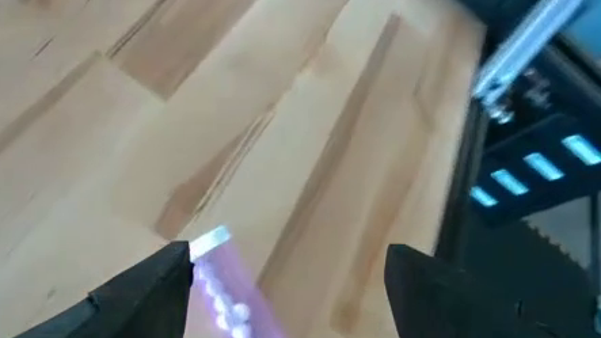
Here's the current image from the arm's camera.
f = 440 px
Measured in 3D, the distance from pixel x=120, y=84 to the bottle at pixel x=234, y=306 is 12.2 cm.
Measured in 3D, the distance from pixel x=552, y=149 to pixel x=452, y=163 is 24.3 cm.
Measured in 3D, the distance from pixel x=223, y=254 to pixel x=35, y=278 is 7.4 cm.
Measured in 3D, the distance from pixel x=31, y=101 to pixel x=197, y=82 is 8.5 cm.
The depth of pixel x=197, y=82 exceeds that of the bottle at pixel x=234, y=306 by 5.4 cm.
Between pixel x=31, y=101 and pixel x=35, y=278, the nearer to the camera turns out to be pixel x=35, y=278.
